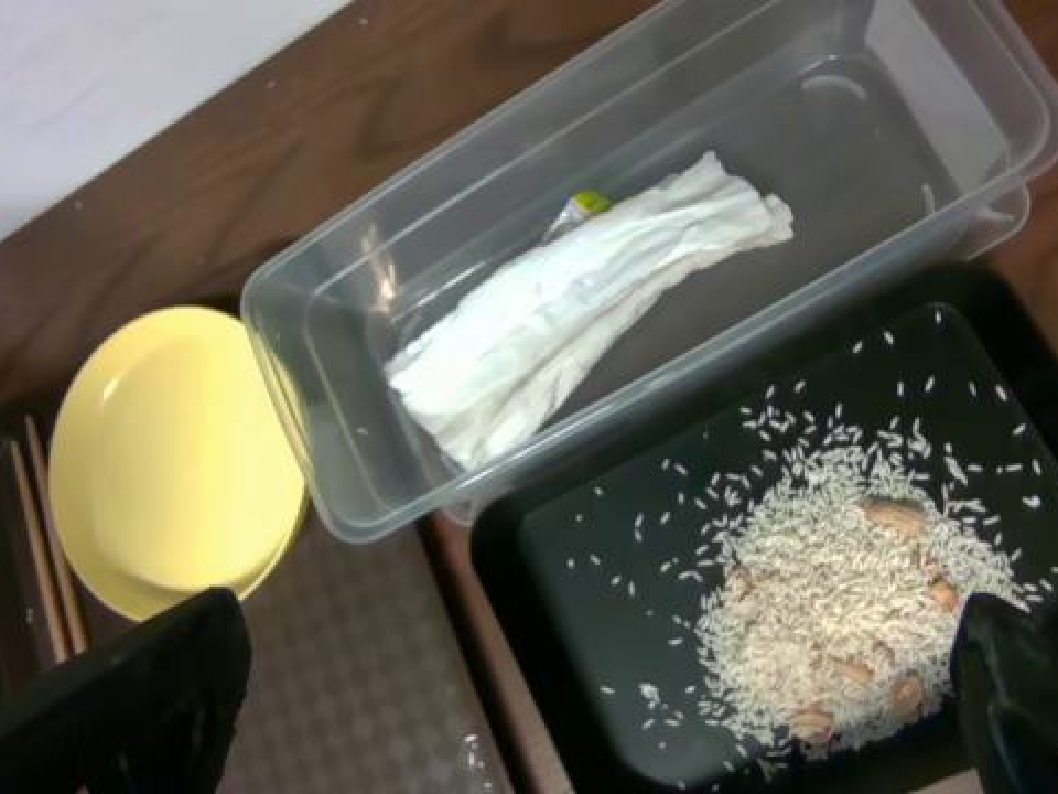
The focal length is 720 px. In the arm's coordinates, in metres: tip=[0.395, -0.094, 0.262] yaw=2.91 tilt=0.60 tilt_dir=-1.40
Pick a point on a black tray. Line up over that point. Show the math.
Black tray: at (585, 636)
Where the gripper would land: (733, 530)
Offset right in the image: about -0.075 m
Offset up in the image: about -0.055 m
Image right, in the arm's axes = (cos(yaw), sin(yaw)) = (cos(2.91), sin(2.91)) = (-0.973, 0.230)
Image up, in the arm's axes = (-sin(yaw), cos(yaw)) = (-0.230, -0.973)
Move = offset right * image right + offset up * image up = -0.075 * (-0.973, 0.230) + (-0.055) * (-0.230, -0.973) = (0.086, 0.036) m
Target = tip + move = (0.395, -0.094) + (0.086, 0.036) = (0.481, -0.058) m
Length of the move = sqrt(0.086^2 + 0.036^2) = 0.093 m
Lined up already (within 0.02 m)? 0.093 >= 0.02, so no
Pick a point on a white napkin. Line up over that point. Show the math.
White napkin: at (501, 360)
Where the gripper would land: (733, 530)
Offset right in the image: about -0.107 m
Offset up in the image: about 0.082 m
Image right, in the arm's axes = (cos(yaw), sin(yaw)) = (cos(2.91), sin(2.91)) = (-0.973, 0.230)
Image up, in the arm's axes = (-sin(yaw), cos(yaw)) = (-0.230, -0.973)
Move = offset right * image right + offset up * image up = -0.107 * (-0.973, 0.230) + 0.082 * (-0.230, -0.973) = (0.085, -0.104) m
Target = tip + move = (0.395, -0.094) + (0.085, -0.104) = (0.480, -0.198) m
Length of the move = sqrt(0.085^2 + (-0.104)^2) = 0.134 m
Lined up already (within 0.02 m)? 0.134 >= 0.02, so no
